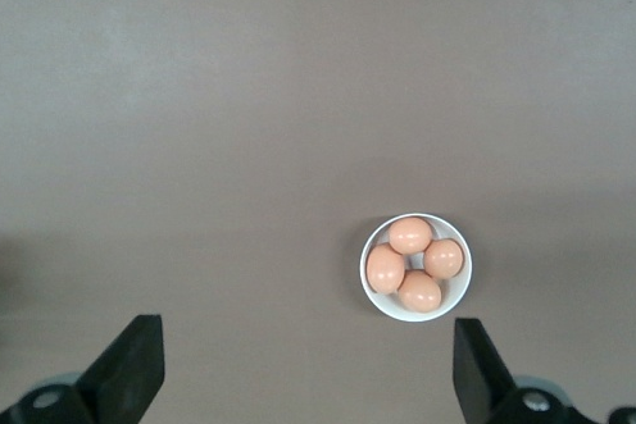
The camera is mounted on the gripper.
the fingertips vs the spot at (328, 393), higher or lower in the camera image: Higher
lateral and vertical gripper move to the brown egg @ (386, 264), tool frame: 58 mm to the right; 106 mm down
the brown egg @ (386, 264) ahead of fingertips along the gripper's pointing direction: 354 mm
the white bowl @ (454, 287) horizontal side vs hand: Right
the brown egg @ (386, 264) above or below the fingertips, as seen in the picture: Above
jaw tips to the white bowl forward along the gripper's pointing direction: 363 mm
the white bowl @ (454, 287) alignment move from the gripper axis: 134 mm to the right; 136 mm down
